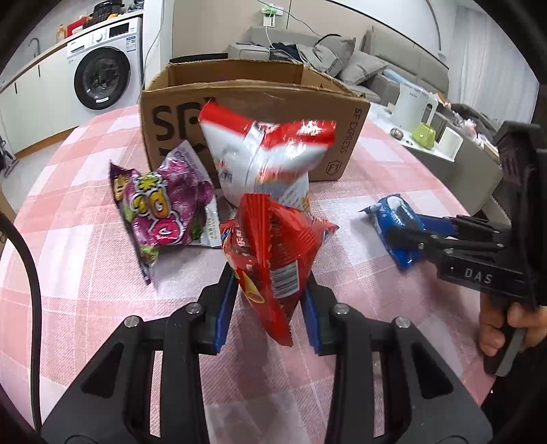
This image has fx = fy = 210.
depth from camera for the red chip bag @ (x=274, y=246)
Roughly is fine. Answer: 0.08 m
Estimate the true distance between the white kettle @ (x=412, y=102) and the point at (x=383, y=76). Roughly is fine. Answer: 1.42 m
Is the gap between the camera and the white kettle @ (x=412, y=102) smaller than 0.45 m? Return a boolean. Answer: false
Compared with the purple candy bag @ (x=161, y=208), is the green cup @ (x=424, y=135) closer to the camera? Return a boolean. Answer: false
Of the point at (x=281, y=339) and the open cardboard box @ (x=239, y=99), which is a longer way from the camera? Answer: the open cardboard box @ (x=239, y=99)
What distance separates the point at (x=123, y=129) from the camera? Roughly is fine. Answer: 0.34 m
